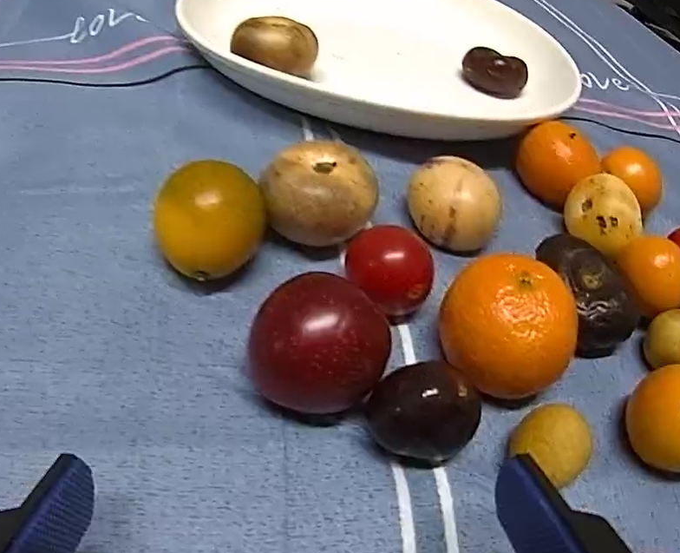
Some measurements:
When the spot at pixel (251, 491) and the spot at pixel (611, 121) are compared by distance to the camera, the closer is the spot at pixel (251, 491).
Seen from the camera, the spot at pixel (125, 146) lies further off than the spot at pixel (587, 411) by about 5.5 centimeters.
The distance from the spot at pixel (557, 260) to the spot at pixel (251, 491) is 13.3 centimeters.
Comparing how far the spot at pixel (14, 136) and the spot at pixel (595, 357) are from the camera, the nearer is the spot at pixel (595, 357).
